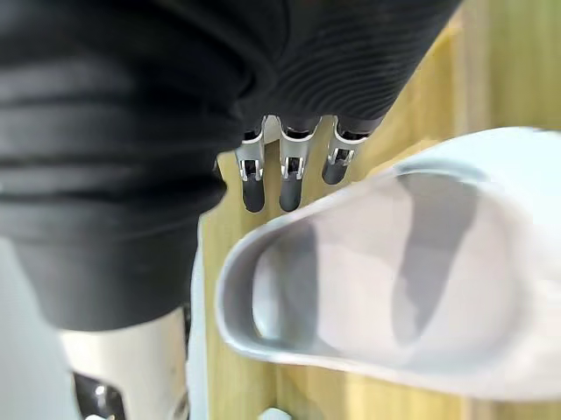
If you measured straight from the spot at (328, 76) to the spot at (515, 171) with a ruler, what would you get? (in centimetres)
around 8.6 cm
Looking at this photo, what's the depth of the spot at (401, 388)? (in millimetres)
around 118 mm
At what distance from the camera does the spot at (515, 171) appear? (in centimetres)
around 10.0 cm
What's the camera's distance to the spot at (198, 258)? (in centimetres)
around 20.3 cm
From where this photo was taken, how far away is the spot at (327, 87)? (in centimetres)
around 7.5 cm
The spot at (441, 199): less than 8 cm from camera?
no
